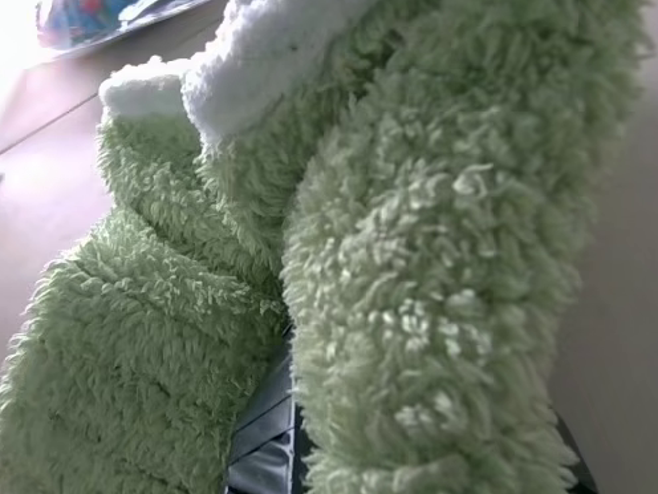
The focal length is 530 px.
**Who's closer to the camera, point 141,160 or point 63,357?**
point 63,357

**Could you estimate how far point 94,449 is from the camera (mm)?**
84 mm

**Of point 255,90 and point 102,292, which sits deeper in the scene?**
point 102,292

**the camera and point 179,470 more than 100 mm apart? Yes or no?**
no

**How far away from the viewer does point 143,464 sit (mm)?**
83 mm

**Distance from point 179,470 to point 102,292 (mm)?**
33 mm

